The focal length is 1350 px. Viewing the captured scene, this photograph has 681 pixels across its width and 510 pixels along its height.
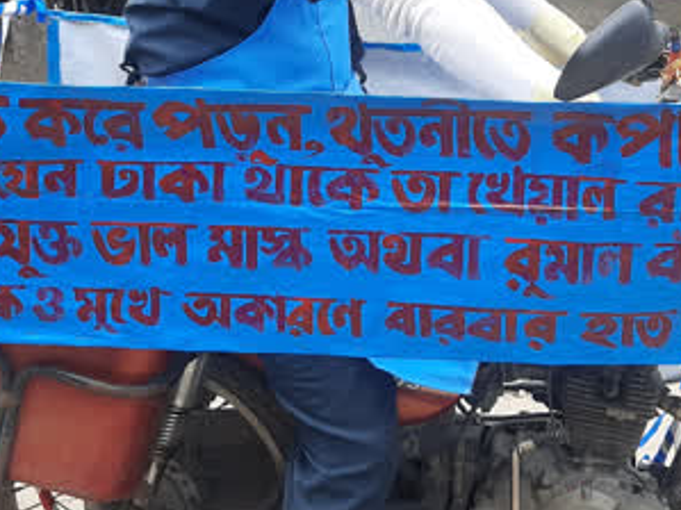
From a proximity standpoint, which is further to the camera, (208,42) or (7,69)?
(7,69)

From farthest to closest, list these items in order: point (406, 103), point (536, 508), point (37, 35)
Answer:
point (37, 35)
point (536, 508)
point (406, 103)

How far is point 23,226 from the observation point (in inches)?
81.6

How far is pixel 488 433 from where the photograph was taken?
238cm

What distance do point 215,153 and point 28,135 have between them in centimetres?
28

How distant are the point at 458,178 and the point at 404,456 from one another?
0.64 metres

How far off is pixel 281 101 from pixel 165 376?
0.61m

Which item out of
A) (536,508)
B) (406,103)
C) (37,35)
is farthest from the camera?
(37,35)

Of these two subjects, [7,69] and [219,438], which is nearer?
[219,438]

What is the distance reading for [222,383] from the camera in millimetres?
2320

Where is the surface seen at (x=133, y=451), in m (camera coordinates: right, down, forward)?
(-0.35, 0.33, 2.33)

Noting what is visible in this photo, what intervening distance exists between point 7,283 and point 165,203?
0.29m

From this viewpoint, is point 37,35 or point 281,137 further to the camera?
point 37,35

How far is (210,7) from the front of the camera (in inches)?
84.5

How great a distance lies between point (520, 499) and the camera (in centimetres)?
229

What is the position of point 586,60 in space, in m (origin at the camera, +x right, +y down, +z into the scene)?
(0.33, -0.26, 1.80)

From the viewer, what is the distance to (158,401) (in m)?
2.32

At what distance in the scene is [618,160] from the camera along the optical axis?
1901mm

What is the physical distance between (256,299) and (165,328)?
159 mm

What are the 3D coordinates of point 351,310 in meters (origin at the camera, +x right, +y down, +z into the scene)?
(0.02, 0.08, 2.05)

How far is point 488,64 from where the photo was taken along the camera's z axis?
6.24ft

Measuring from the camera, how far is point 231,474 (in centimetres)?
248

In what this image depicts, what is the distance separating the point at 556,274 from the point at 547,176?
157mm
